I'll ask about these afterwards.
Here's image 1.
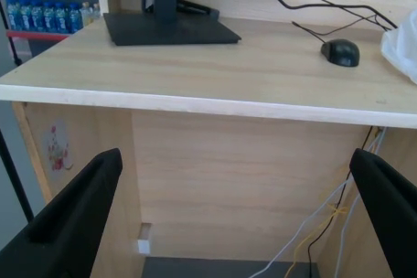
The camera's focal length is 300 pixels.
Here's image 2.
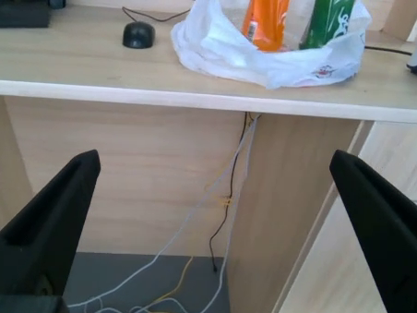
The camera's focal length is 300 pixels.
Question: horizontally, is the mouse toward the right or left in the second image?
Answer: left

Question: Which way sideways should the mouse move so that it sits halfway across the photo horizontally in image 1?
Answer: left

